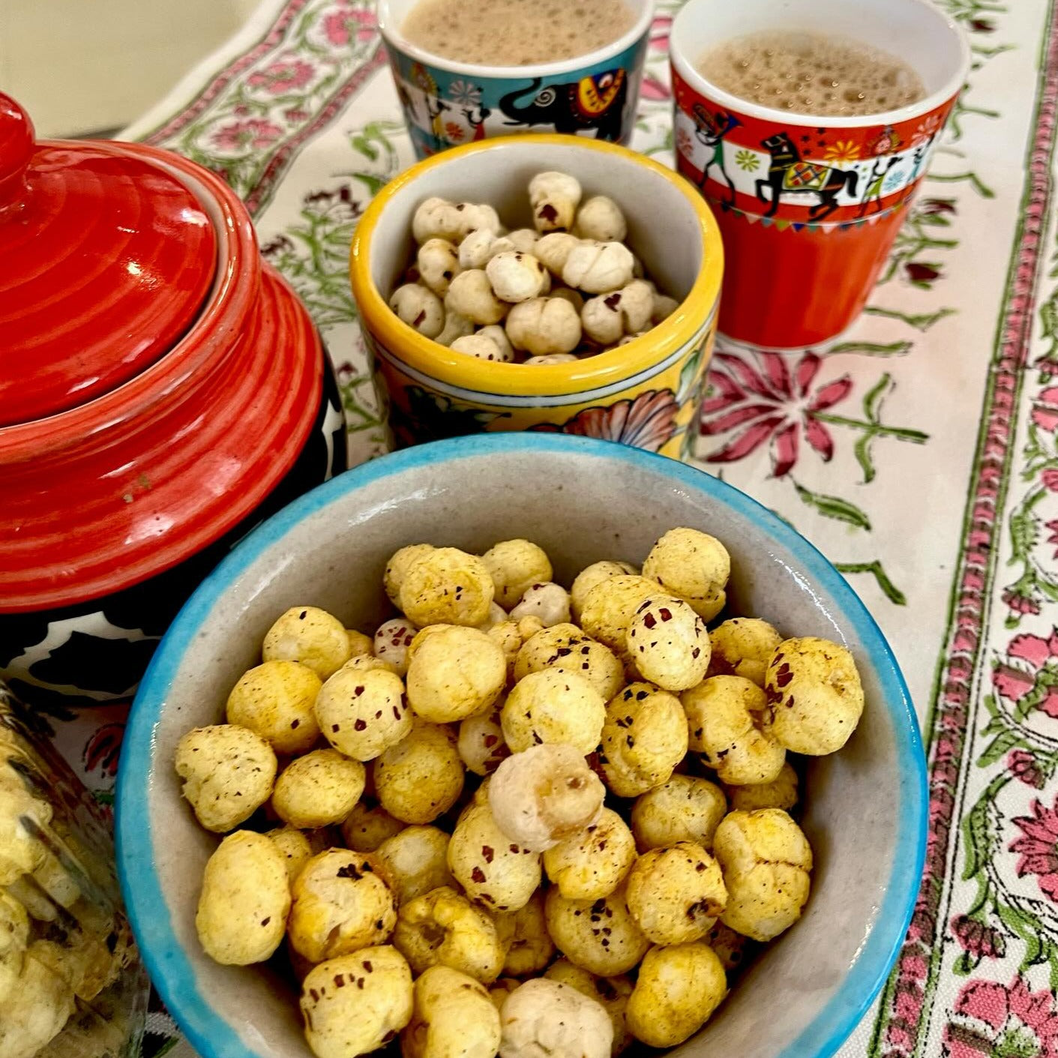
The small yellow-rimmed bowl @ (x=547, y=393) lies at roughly 36 cm from the camera.
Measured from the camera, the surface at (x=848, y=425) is 45 cm away.
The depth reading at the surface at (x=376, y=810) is 33 cm.
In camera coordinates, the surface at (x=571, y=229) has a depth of 41 cm.
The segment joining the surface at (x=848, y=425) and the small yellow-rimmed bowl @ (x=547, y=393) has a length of 12 cm.
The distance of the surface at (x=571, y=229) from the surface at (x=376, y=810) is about 16 cm.
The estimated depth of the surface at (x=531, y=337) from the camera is 38 cm.
